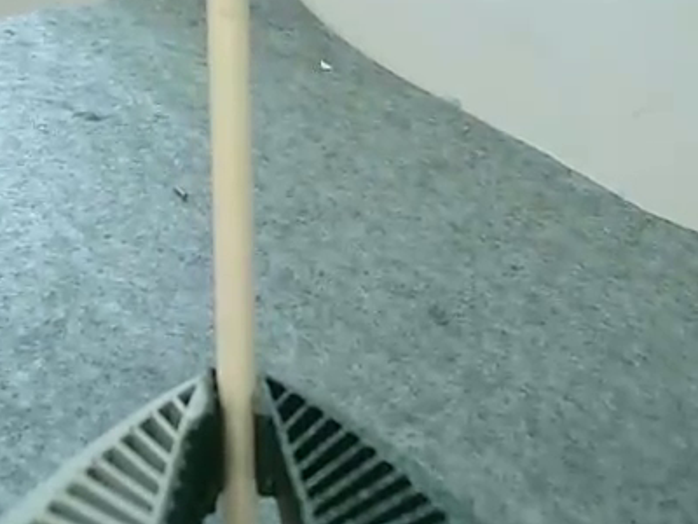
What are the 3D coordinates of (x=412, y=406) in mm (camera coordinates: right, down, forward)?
(21, 48, 264)

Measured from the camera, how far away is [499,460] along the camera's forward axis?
0.26 m

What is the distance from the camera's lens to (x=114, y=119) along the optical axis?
0.34 metres

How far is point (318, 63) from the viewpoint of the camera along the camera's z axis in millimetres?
421

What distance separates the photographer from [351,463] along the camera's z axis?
0.10 metres

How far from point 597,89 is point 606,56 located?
0.73 inches

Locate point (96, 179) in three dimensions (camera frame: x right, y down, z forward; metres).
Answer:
(-0.100, -0.033, 0.308)

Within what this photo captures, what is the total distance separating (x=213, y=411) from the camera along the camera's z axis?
0.12 metres

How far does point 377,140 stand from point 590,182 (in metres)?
0.11

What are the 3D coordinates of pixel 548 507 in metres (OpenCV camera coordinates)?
(0.062, 0.076, 0.249)

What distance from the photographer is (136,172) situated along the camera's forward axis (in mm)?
318

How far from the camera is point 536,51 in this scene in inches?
17.34

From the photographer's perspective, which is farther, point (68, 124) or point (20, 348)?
point (68, 124)

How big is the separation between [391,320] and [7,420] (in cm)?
13.5

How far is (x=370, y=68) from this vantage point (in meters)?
0.43

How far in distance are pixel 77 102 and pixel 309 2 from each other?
0.21 metres

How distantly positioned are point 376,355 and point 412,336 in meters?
0.02

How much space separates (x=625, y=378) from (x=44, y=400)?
20.6 cm

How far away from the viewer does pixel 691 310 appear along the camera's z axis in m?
0.34
